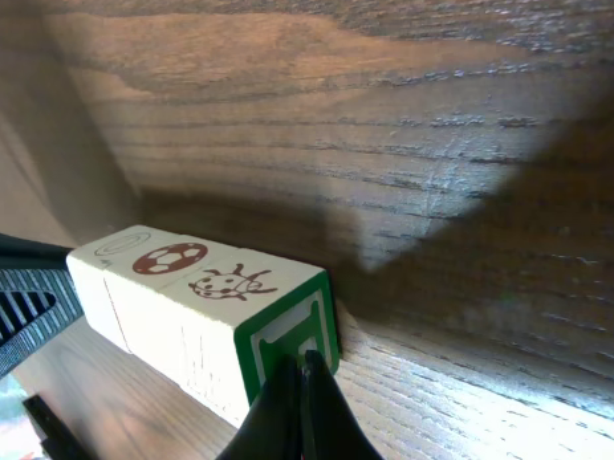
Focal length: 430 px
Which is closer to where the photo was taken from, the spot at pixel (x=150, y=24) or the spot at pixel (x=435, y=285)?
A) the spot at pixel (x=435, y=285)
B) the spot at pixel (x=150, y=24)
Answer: A
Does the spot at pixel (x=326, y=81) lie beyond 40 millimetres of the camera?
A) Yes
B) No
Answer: A
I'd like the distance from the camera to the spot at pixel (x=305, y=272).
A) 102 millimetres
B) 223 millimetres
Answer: A
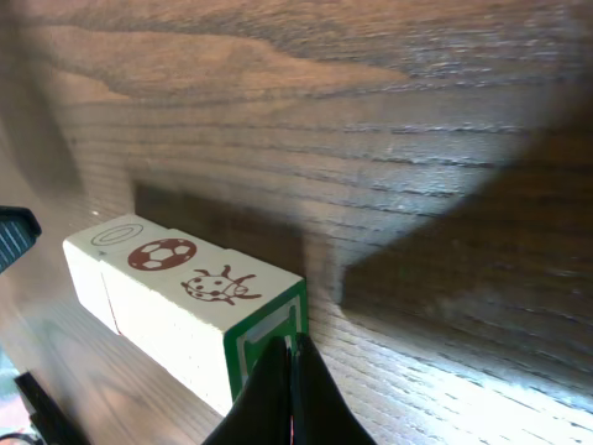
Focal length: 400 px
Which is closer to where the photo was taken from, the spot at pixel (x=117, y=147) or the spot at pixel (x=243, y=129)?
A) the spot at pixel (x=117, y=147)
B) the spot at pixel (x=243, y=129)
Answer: B
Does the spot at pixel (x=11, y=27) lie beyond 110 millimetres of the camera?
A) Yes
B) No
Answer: A
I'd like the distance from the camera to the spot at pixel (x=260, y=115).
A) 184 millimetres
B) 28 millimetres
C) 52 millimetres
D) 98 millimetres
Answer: D
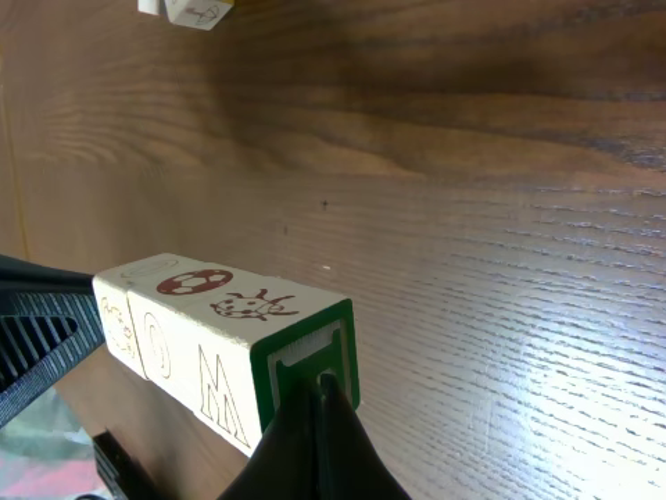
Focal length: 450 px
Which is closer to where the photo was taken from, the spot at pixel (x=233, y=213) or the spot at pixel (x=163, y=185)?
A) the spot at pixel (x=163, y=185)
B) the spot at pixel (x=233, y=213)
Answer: B
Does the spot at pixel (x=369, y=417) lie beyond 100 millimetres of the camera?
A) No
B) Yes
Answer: B
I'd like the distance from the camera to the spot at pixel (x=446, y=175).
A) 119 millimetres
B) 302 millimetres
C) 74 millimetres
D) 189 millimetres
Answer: D
